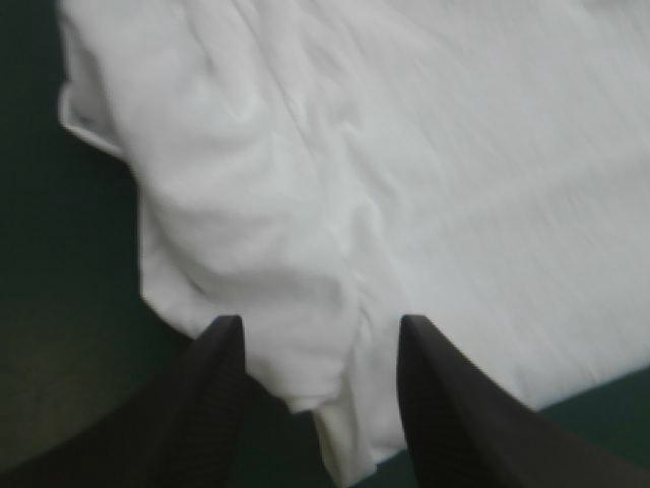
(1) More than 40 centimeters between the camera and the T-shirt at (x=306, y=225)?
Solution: No
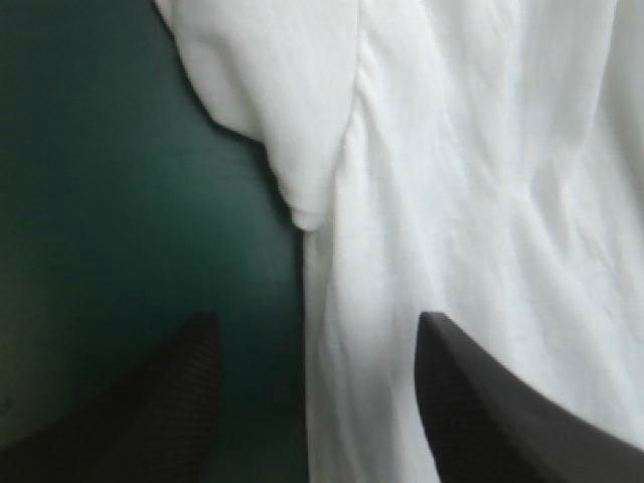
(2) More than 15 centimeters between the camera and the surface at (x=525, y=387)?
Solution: No
